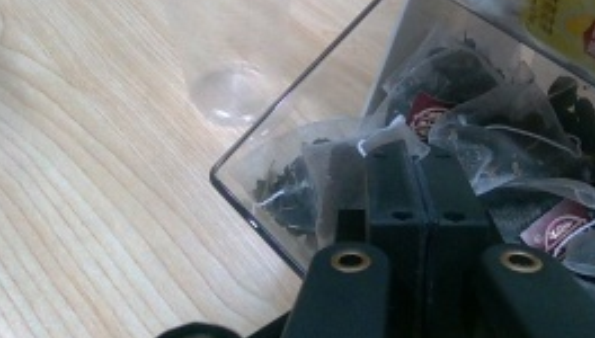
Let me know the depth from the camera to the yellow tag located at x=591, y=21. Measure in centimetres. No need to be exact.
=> In camera coordinates, the yellow tag located at x=591, y=21 has a depth of 9 centimetres.
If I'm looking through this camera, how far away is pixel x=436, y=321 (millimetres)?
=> From the lens, pixel x=436, y=321 is about 81 millimetres away.
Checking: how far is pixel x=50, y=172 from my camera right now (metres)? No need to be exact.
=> In this image, the depth of pixel x=50, y=172 is roughly 0.25 metres.
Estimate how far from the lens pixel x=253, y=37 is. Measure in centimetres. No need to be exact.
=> Pixel x=253, y=37 has a depth from the camera of 23 centimetres.
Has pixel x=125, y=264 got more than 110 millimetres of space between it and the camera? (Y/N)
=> Y
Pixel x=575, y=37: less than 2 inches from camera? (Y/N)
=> N
